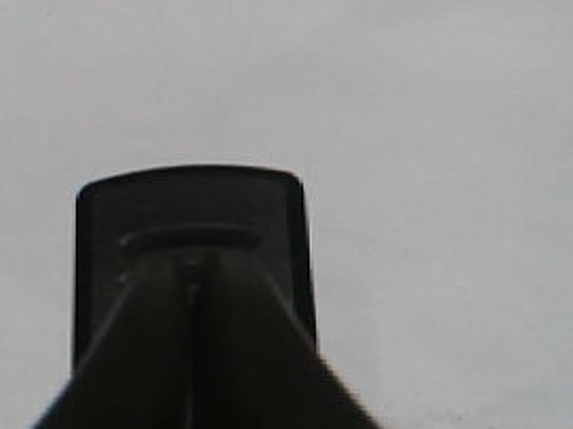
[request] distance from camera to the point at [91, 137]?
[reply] 21.4 centimetres
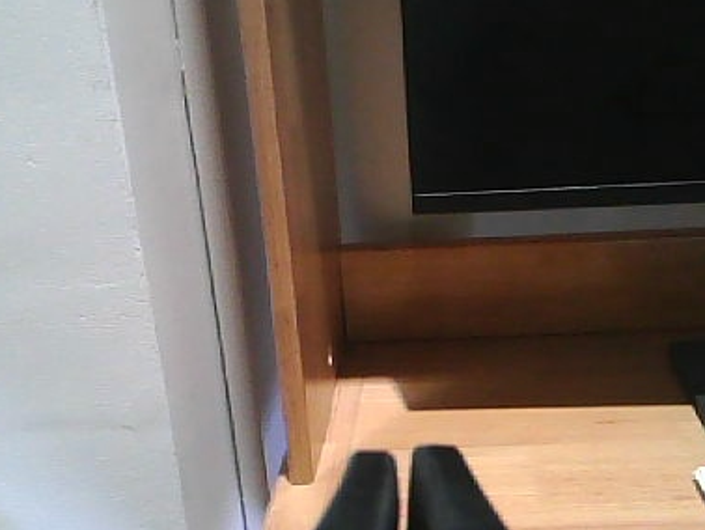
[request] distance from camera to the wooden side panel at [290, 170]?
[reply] 52.7 centimetres
